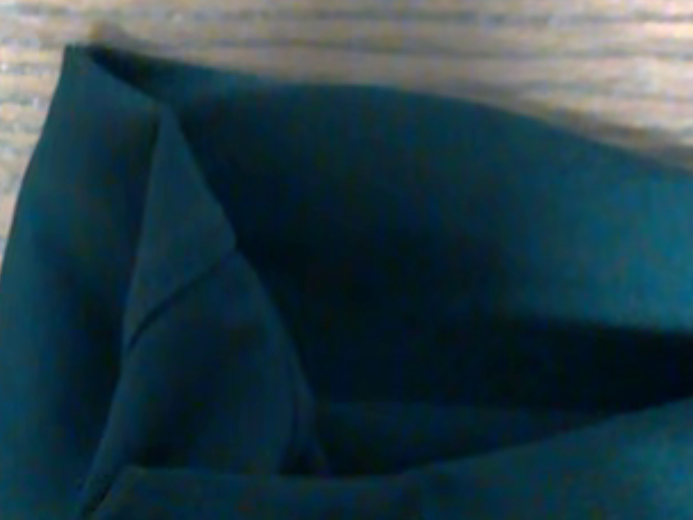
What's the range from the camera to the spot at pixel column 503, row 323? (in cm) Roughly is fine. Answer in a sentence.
Along the camera's viewing axis, the spot at pixel column 503, row 323 is 14 centimetres out.
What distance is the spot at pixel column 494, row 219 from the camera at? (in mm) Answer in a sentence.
The camera sees the spot at pixel column 494, row 219 at a depth of 138 millimetres.
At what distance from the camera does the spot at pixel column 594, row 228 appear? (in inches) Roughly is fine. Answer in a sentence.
The spot at pixel column 594, row 228 has a depth from the camera of 6 inches.
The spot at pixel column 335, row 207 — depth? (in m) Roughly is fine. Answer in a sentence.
From where the picture was taken, the spot at pixel column 335, row 207 is about 0.13 metres away.
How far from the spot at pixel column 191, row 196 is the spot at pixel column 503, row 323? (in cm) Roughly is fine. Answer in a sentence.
The direct distance between the spot at pixel column 503, row 323 and the spot at pixel column 191, row 196 works out to 6 centimetres.
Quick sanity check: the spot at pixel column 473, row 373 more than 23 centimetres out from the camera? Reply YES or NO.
NO
